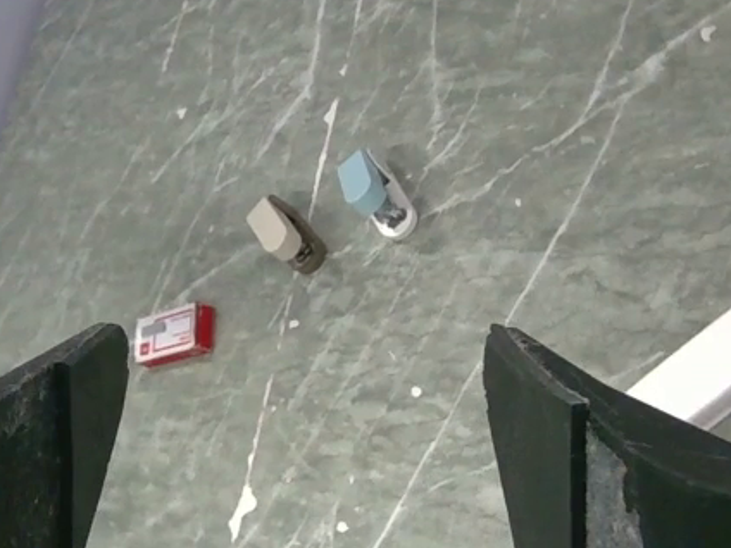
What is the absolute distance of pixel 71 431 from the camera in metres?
0.122

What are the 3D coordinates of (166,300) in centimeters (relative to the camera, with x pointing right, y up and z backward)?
(-16.5, -2.2, -61.3)

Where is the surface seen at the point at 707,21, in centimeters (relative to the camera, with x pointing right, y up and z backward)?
(19.5, 14.4, -42.9)

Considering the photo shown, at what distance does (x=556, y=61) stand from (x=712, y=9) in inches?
3.63

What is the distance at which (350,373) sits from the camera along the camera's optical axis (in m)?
0.494

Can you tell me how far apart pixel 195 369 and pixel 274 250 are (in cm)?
13.1

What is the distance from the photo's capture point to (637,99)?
43.9 cm

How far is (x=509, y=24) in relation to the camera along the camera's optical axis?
50.2 centimetres

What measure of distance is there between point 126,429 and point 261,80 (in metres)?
0.309

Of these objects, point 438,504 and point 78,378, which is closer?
point 78,378

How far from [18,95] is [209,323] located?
0.483 metres

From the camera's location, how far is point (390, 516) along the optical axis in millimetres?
450

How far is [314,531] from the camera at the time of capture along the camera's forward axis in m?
0.475

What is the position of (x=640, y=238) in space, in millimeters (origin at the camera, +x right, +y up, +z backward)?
(150, 20, -415)

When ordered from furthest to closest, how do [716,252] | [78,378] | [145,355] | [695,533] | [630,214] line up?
[145,355] > [630,214] > [716,252] > [78,378] > [695,533]

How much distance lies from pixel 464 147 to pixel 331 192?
0.108m

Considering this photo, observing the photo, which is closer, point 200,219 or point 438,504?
point 438,504

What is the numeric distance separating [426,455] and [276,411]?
0.121m

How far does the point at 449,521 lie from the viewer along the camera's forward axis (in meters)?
0.430

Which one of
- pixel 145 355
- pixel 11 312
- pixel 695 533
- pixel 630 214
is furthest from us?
pixel 11 312

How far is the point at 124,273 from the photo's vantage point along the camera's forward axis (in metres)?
0.654

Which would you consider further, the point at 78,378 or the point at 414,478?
the point at 414,478

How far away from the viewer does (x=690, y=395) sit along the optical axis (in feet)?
1.128
